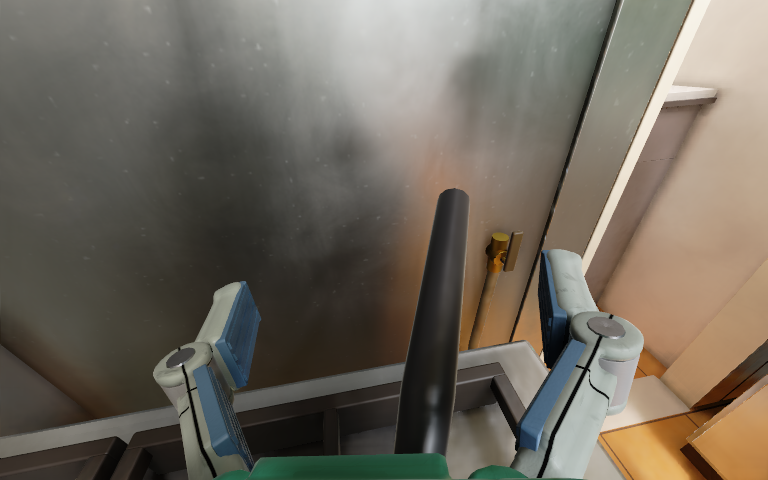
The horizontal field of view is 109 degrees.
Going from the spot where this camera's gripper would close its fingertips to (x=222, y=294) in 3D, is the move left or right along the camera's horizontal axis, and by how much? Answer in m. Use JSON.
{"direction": "left", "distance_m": 0.070}

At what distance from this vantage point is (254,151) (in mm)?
306

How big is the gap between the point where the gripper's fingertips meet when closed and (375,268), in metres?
0.299

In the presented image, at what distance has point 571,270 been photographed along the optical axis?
9.7 centimetres

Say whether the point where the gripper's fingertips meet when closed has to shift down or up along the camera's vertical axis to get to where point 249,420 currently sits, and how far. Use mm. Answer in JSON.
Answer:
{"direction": "down", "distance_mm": 105}

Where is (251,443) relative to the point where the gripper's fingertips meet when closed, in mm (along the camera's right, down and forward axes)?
(-99, 128, 79)

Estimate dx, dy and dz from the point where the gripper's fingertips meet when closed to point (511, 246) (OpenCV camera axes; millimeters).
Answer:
(171, -12, 252)

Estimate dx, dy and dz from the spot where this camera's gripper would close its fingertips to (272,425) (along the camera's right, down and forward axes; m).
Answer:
(-0.081, 0.109, 0.071)

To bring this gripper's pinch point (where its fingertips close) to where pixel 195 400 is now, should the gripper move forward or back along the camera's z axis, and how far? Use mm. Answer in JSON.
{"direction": "back", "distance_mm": 54}

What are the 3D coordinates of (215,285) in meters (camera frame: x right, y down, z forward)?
(-0.237, 0.064, 0.391)

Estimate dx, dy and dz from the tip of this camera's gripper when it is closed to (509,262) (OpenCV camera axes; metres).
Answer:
(0.175, 0.010, 0.267)

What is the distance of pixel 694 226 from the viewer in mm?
982

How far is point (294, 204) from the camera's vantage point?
13.63 inches

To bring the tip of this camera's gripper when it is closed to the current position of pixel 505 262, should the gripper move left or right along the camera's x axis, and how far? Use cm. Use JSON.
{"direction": "right", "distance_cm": 17.1}

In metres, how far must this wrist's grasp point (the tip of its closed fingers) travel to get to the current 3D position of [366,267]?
0.296

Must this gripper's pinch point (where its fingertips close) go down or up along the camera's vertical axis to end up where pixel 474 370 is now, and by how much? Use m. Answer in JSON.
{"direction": "down", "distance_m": 0.081}

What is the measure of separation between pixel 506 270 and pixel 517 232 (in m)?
0.063

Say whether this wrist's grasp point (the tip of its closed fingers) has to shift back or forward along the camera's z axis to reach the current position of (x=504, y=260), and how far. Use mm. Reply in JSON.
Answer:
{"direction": "forward", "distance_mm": 283}
